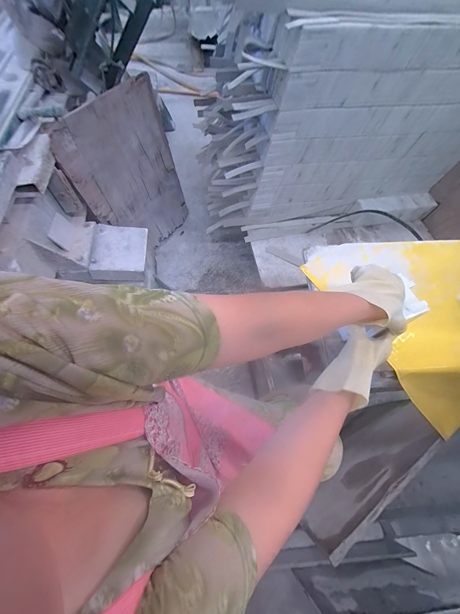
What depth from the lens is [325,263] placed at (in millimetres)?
589

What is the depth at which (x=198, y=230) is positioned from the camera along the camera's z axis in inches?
65.58

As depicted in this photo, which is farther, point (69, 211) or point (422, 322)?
point (69, 211)

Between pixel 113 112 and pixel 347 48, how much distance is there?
873 mm

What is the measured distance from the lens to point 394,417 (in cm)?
82.9

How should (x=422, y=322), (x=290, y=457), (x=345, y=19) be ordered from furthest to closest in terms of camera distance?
(x=345, y=19) → (x=422, y=322) → (x=290, y=457)

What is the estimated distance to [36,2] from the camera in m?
0.834

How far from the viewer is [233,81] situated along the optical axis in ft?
3.136

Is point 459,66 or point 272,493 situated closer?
point 272,493

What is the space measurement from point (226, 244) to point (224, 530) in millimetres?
1537

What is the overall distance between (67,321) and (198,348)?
89mm

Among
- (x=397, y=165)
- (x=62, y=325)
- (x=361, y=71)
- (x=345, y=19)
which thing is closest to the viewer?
(x=62, y=325)

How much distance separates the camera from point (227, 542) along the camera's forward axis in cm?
20.8

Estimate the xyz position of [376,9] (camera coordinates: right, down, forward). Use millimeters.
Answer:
(465, -943, 787)

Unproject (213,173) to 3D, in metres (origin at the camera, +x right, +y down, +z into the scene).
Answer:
(-0.099, -0.809, 1.503)

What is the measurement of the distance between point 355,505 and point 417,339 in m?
0.398

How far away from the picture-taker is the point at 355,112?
966 mm

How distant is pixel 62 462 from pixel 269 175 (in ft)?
4.143

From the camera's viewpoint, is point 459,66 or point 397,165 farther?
point 397,165

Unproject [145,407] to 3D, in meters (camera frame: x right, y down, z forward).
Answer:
(-0.077, 0.092, 0.228)

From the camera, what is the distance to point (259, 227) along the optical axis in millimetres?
1357

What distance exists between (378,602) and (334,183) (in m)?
1.445

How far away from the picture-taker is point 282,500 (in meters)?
0.258
